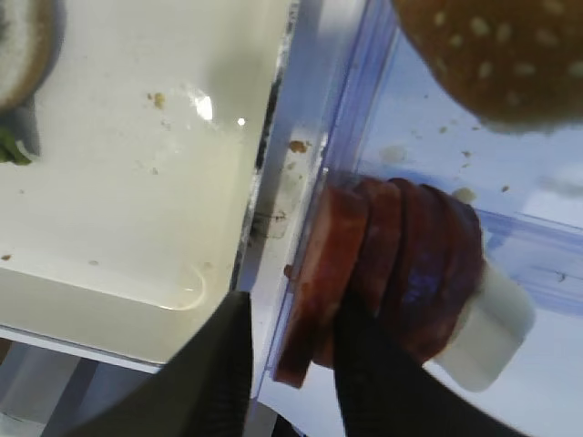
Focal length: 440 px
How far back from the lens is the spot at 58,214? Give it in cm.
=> The depth is 18.8 centimetres.
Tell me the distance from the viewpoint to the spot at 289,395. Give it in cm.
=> The spot at 289,395 sits about 22.8 centimetres away.
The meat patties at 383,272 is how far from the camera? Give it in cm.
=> Roughly 12.0 centimetres from the viewpoint.
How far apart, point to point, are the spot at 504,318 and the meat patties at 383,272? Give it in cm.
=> Roughly 3.8 centimetres in a straight line.
